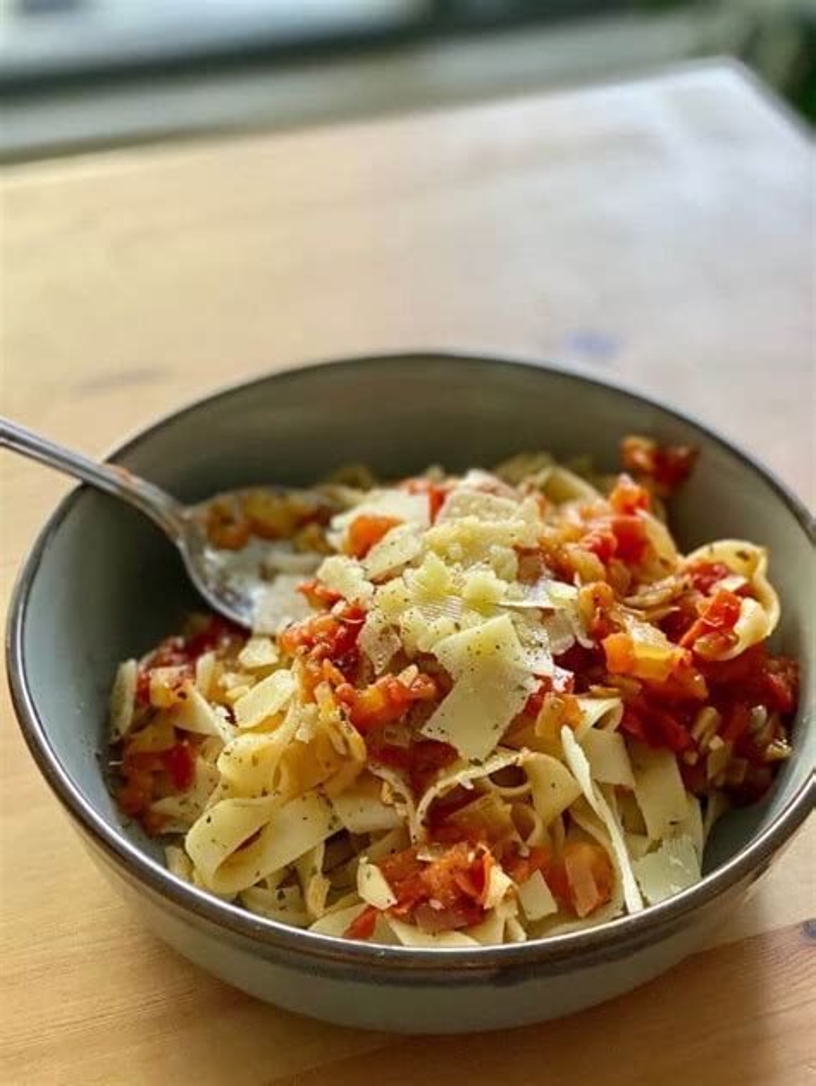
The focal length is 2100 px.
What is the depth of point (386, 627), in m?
0.47
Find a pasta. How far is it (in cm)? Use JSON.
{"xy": [462, 706], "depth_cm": 45.6}
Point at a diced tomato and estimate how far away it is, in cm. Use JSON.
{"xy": [438, 887], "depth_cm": 44.0}
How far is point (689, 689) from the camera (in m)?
0.47
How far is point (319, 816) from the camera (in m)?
0.46
